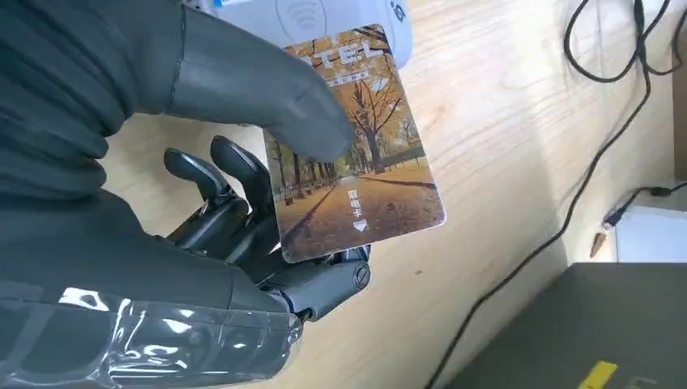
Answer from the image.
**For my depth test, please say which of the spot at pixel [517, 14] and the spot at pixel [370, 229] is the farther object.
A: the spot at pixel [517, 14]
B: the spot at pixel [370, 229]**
A

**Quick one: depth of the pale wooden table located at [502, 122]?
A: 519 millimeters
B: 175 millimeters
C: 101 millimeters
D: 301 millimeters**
D

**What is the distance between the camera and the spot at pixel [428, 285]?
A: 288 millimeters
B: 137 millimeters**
A

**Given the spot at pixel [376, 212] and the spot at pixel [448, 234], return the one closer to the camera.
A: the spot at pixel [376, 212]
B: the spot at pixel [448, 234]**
A

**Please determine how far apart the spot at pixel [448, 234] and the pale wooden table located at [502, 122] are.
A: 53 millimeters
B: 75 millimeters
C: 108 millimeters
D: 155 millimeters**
C

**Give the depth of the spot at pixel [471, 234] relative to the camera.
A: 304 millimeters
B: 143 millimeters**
A

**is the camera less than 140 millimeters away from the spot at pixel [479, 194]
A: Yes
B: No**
B

